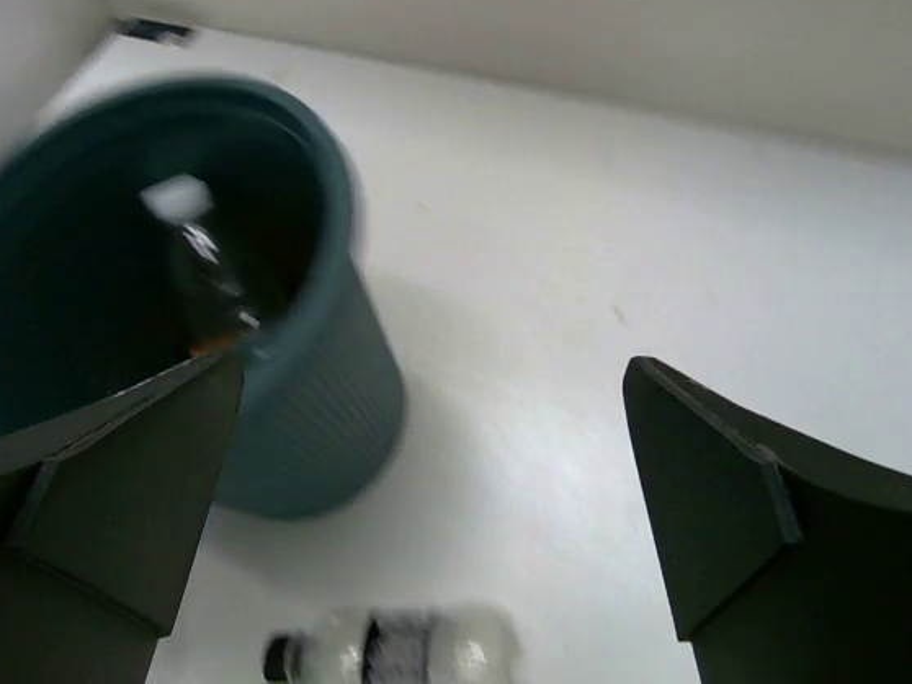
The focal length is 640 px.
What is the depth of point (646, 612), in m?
0.408
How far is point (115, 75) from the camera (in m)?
0.777
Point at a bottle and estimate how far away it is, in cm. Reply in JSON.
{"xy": [213, 263], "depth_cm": 40.8}
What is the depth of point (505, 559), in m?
0.438
